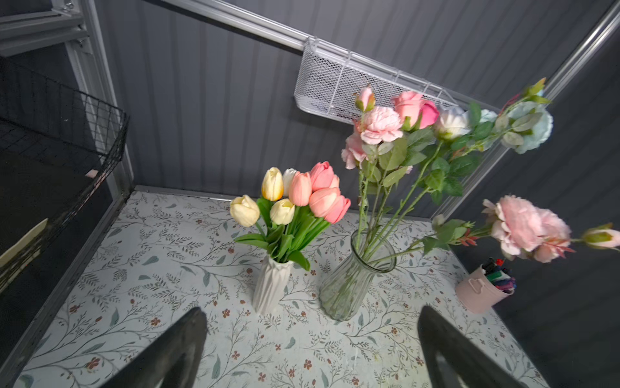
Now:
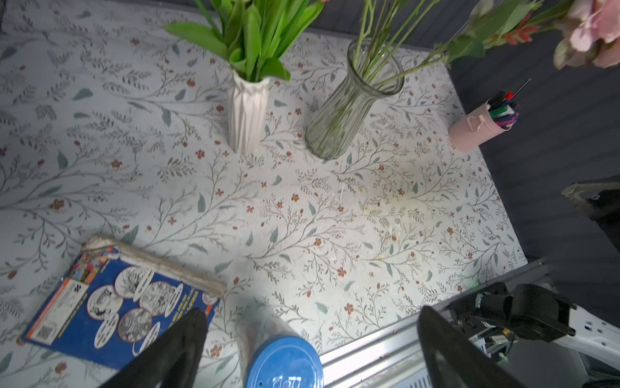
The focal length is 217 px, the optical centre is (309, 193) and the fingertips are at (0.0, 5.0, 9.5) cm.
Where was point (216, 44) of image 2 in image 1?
[262, 243]
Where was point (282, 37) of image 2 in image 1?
[305, 238]
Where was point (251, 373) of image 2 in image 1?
out of view
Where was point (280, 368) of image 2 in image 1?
out of view
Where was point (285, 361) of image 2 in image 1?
out of view
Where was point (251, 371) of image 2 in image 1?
out of view
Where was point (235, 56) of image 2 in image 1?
[272, 249]
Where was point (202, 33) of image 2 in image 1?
[254, 238]
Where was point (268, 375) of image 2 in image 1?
out of view
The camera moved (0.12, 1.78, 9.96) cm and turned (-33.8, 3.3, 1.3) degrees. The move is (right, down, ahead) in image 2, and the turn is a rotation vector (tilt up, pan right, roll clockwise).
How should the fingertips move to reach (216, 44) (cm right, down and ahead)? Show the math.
In image 1: (262, 243)
Lens distortion: small, but non-square pixels can throw off triangulation
Estimated depth ≈ 22.9 cm
Right of the camera ≈ -9.9 cm
Down from the camera ≈ -14.8 cm
Offset = (right, down, depth) - fingertips = (-9.9, -14.8, 22.9) - (0.0, 5.0, 9.5) = (-9.9, -19.8, 13.4) cm
If I closed now, would that point be between the fingertips? no
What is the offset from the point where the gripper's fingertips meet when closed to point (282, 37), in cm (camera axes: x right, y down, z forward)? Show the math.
In image 1: (305, 238)
Lens distortion: small, but non-square pixels can throw off triangulation
Estimated depth ≈ 24.2 cm
Right of the camera ≈ -3.0 cm
Down from the camera ≈ -16.4 cm
Offset = (right, down, depth) - fingertips = (-3.0, -16.4, 24.2) - (0.0, 5.0, 9.5) = (-3.0, -21.4, 14.7) cm
If I closed now, would that point be between the fingertips? no
